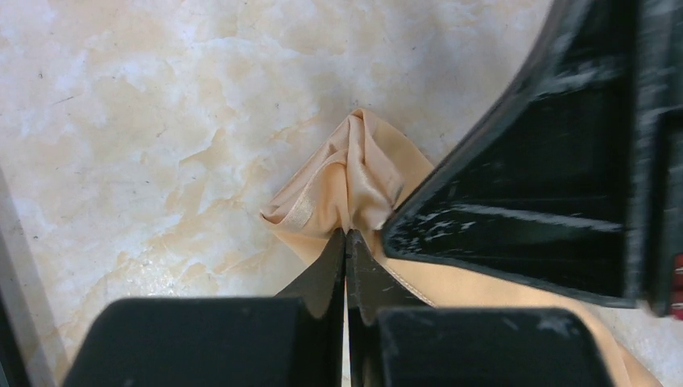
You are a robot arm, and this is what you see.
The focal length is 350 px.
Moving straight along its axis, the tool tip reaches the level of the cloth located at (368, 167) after 2 cm.
